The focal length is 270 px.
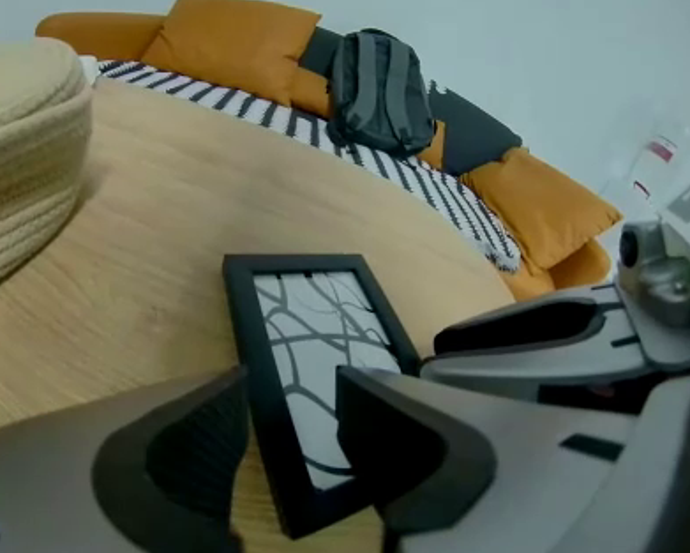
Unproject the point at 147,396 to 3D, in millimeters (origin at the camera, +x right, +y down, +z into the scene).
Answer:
(-55, 38, 63)

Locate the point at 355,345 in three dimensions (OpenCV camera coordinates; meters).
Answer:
(0.007, 0.042, 0.167)

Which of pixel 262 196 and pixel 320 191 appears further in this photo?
pixel 320 191

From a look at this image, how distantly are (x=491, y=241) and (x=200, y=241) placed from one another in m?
0.723

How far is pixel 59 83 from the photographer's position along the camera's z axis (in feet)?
0.210

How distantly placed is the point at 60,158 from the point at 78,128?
2.1 centimetres

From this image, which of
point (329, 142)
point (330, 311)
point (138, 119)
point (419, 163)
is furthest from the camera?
point (419, 163)

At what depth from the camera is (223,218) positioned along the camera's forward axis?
191mm

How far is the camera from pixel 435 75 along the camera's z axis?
869mm

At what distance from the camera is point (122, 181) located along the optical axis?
16.0 cm

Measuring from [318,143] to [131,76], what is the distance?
0.567m

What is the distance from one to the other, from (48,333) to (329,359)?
0.497 ft

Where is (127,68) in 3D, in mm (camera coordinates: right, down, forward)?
(-606, -597, 458)

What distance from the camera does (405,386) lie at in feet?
0.258

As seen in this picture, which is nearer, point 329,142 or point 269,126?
point 269,126

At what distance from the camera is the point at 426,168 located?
2.702ft

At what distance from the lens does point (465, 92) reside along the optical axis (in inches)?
35.89

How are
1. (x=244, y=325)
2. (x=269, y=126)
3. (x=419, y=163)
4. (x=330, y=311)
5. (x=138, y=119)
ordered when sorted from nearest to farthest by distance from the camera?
1. (x=244, y=325)
2. (x=330, y=311)
3. (x=138, y=119)
4. (x=269, y=126)
5. (x=419, y=163)

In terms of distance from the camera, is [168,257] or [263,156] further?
[263,156]

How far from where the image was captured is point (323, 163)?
0.341 metres

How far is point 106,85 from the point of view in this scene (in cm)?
24.0

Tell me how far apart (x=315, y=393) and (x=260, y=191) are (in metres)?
0.185

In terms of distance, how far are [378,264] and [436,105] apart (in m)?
0.952
